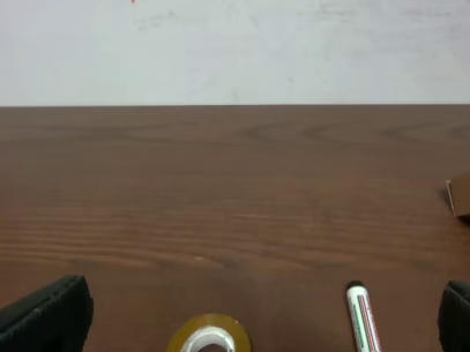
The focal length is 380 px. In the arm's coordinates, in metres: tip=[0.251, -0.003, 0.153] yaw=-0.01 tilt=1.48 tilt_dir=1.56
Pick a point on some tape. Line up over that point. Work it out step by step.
Tape: at (210, 328)
Spot straight below the gripper: below the picture
Error right in the picture ≈ -0.036 m
Error up in the picture ≈ 0.094 m
Picture right, in the arm's axes = (cos(yaw), sin(yaw)) = (cos(-0.01), sin(-0.01)) = (1.000, -0.010)
Picture up, in the arm's axes = (-sin(yaw), cos(yaw)) = (0.010, 1.000)
Move = error right · picture right + error up · picture up = -0.036 · (1.000, -0.010) + 0.094 · (0.010, 1.000) = (-0.035, 0.094) m
Target = tip + move = (0.251, -0.003) + (-0.035, 0.094) = (0.216, 0.091) m
Distance to move = √((-0.035)² + 0.094²) = 0.100 m
Lined up to begin with (within 0.02 m)? 0.100 ≥ 0.02, so no
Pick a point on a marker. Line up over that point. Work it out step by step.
Marker: at (357, 296)
Spot straight below the gripper: below the picture
Error right in the picture ≈ 0.068 m
Error up in the picture ≈ 0.121 m
Picture right, in the arm's axes = (cos(yaw), sin(yaw)) = (cos(-0.01), sin(-0.01)) = (1.000, -0.010)
Picture up, in the arm's axes = (-sin(yaw), cos(yaw)) = (0.010, 1.000)
Move = error right · picture right + error up · picture up = 0.068 · (1.000, -0.010) + 0.121 · (0.010, 1.000) = (0.069, 0.120) m
Target = tip + move = (0.251, -0.003) + (0.069, 0.120) = (0.320, 0.117) m
Distance to move = √(0.069² + 0.120²) = 0.138 m
Lined up to begin with (within 0.02 m)? 0.138 ≥ 0.02, so no
